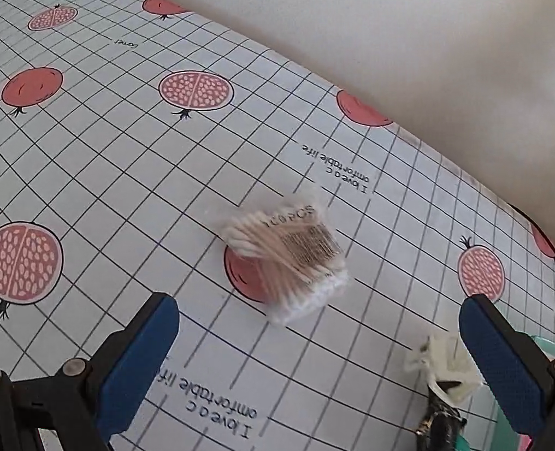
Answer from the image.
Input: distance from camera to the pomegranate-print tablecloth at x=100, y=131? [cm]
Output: Roughly 24.8 cm from the viewpoint.
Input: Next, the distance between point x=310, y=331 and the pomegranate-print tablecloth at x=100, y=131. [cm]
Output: Best guess: 22.7 cm.
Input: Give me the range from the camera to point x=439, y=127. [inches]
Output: It's about 15.3 in away.
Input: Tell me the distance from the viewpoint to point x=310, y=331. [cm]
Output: It's roughly 21.5 cm from the lens.
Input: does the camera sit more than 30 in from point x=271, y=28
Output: Nope
